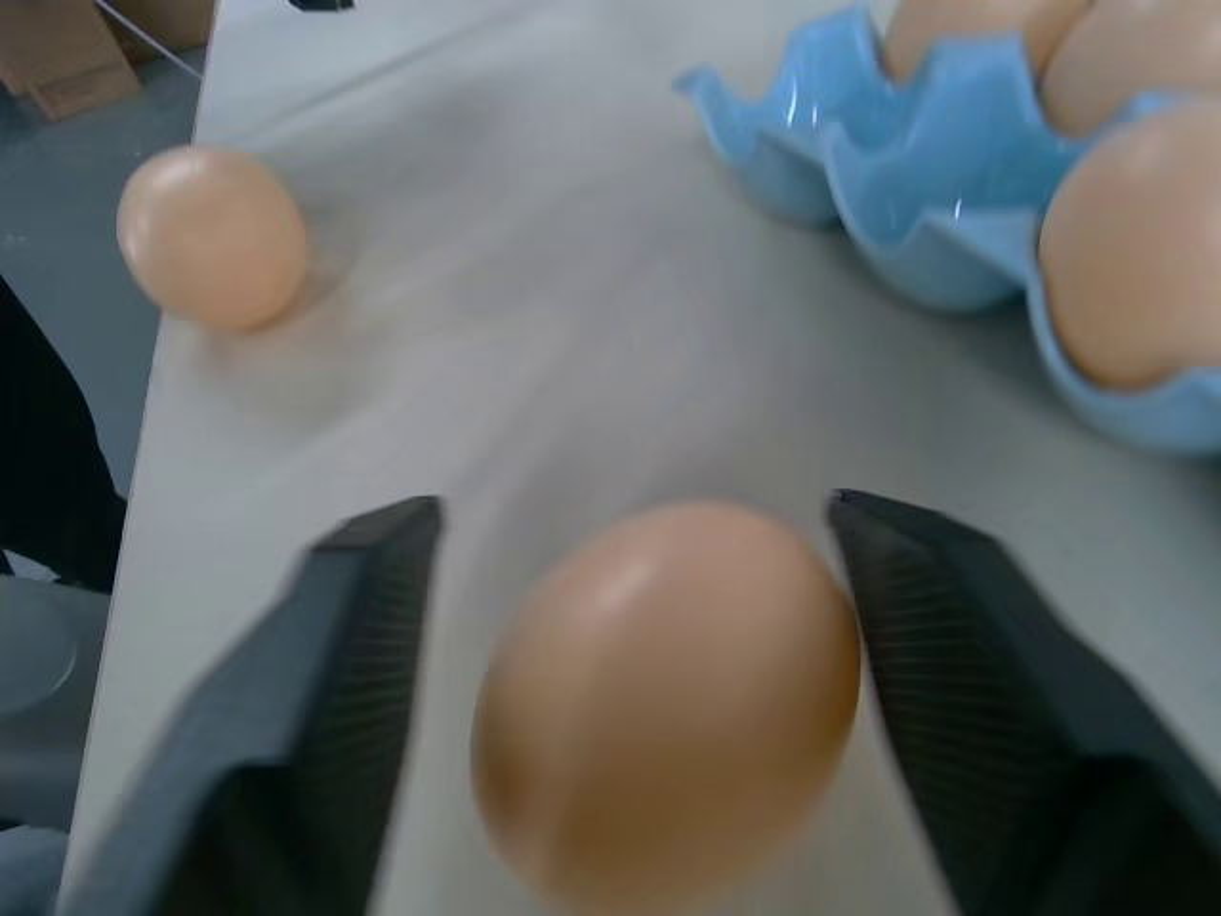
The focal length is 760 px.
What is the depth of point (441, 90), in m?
0.264
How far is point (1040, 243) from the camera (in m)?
0.116
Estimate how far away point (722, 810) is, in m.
0.072
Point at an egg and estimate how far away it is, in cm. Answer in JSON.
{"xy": [668, 697], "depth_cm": 7.4}
